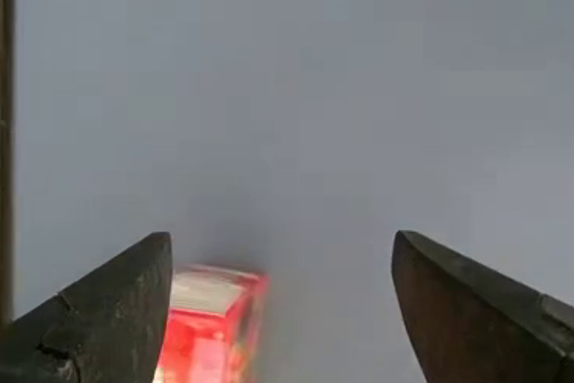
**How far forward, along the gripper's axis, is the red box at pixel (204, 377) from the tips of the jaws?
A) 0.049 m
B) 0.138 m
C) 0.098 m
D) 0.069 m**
A) 0.049 m

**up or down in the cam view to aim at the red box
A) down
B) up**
A) down

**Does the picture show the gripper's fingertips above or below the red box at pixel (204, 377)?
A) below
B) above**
B) above

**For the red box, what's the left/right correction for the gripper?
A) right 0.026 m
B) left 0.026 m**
B) left 0.026 m

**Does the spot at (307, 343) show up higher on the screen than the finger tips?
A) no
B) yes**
A) no

